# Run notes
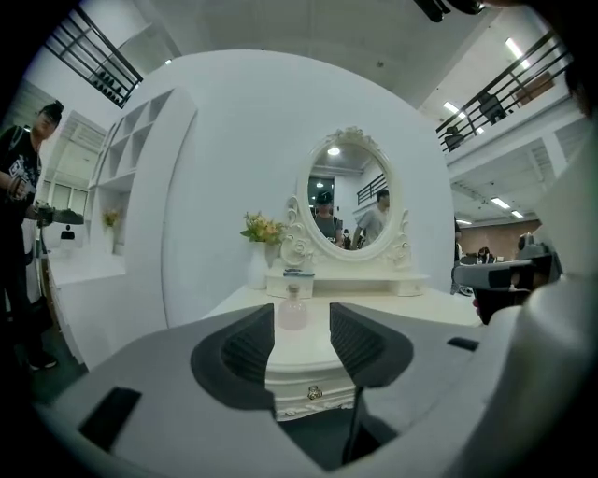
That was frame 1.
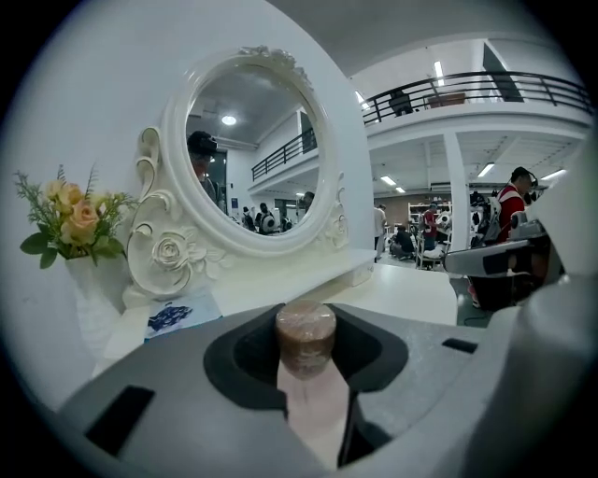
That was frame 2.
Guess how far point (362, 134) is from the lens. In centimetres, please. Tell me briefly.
76.6 centimetres, roughly.
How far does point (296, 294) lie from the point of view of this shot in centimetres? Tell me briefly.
Estimated at 25.5 centimetres.
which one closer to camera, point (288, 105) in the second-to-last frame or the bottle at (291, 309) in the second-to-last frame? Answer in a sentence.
That would be the bottle at (291, 309) in the second-to-last frame.
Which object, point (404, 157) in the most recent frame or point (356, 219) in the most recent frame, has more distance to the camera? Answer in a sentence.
Point (404, 157) in the most recent frame, it's more distant.
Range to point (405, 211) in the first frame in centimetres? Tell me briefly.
61.5 centimetres.
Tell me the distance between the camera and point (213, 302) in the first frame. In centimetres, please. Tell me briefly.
Approximately 62.6 centimetres.
